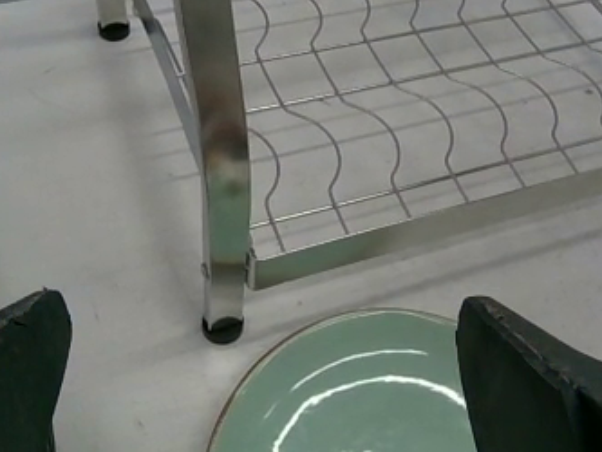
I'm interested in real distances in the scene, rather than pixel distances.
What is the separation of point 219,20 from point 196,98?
0.101ft

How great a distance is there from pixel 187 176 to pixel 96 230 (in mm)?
69

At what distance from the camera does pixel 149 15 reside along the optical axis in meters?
0.459

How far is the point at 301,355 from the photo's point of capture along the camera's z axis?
14.92 inches

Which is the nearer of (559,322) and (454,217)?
(454,217)

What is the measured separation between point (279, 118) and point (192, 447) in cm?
23.7

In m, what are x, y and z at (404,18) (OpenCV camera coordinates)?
(0.083, -0.167, 0.574)

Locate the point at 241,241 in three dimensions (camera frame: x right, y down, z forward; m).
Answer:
(-0.028, 0.007, 0.329)

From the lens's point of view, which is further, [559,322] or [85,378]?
[559,322]

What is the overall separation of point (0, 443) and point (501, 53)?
521 mm

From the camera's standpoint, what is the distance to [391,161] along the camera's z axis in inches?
19.12

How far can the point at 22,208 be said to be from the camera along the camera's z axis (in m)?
0.434

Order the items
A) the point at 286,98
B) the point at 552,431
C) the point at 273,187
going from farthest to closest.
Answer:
the point at 286,98 → the point at 273,187 → the point at 552,431

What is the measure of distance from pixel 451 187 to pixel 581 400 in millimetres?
396

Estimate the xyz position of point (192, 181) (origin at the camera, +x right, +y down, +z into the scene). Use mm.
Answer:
(-70, -29, 458)

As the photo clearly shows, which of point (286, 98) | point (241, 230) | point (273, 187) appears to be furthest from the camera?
point (286, 98)

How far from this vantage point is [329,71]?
531 mm

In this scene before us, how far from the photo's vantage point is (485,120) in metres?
0.517

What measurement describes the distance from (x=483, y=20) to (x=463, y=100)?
0.097m

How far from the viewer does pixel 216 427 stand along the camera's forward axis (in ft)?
1.165

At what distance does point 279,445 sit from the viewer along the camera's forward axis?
36.0 centimetres

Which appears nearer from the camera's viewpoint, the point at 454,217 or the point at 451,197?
the point at 454,217

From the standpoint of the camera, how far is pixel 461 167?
1.601 ft
